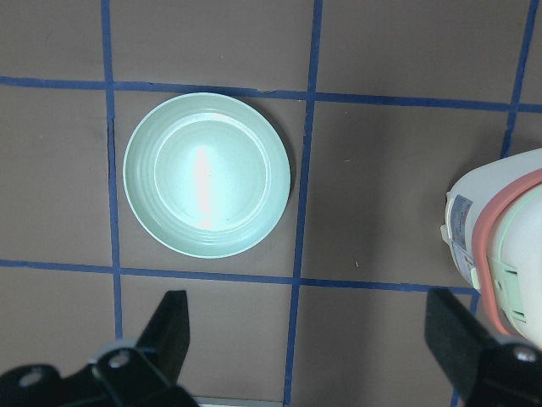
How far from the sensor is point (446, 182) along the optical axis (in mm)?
484

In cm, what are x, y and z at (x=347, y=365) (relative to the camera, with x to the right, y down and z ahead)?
(9.9, 21.9, 53.0)

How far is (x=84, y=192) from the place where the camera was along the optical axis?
49.8 cm

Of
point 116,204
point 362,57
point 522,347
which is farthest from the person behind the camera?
point 116,204

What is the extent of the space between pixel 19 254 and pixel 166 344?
50.4 centimetres

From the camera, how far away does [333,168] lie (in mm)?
486

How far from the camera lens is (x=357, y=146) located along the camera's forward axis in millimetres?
480

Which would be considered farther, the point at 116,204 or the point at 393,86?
the point at 116,204

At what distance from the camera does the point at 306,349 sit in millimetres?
528

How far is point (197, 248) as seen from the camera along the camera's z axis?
1.634 feet

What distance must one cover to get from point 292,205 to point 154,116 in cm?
20.0

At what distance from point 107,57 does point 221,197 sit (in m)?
0.216

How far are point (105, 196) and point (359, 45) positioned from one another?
36.3cm

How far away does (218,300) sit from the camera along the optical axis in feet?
1.701

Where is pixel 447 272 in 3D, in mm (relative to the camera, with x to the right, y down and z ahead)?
(222, 90, 504)

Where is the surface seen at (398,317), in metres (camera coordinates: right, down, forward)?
(0.163, 0.151, 0.517)

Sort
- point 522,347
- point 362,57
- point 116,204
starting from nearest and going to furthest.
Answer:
point 522,347
point 362,57
point 116,204

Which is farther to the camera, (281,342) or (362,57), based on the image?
(281,342)

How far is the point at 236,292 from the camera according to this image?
516mm

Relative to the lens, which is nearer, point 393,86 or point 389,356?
point 393,86

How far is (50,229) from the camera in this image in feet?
1.664

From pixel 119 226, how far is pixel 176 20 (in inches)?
10.34

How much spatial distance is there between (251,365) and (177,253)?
18.4cm
